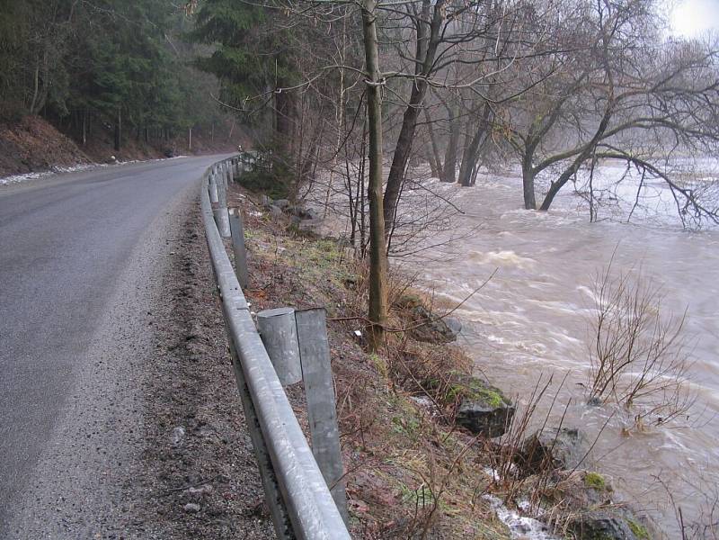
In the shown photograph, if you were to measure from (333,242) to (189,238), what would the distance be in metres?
3.92

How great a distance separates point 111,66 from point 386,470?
35042 mm

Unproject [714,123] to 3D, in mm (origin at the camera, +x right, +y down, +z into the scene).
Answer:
(10933, -4504, 18469)

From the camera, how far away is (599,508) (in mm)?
4531

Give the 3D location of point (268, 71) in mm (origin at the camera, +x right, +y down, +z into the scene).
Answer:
(-2756, -5987, 18094)

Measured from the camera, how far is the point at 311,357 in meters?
2.31

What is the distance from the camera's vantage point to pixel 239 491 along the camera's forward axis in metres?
2.77

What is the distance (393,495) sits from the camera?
349cm

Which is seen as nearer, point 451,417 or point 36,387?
point 36,387

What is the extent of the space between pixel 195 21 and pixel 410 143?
1279 cm

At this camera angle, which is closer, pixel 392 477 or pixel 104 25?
pixel 392 477

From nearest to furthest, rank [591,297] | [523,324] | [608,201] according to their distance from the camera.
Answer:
[523,324]
[591,297]
[608,201]

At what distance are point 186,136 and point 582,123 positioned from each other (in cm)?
4372

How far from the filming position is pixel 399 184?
10805 mm

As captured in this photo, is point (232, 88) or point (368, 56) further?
point (232, 88)

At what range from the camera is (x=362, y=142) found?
10008 millimetres

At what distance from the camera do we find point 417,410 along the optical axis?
562cm

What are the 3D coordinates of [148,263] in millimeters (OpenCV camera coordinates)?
(-2610, -83, 7418)

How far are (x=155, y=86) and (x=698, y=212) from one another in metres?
31.8

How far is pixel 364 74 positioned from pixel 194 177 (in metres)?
18.2

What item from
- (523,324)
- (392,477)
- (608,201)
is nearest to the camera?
(392,477)

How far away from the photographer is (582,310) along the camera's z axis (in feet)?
37.7

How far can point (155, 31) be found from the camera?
3838 centimetres
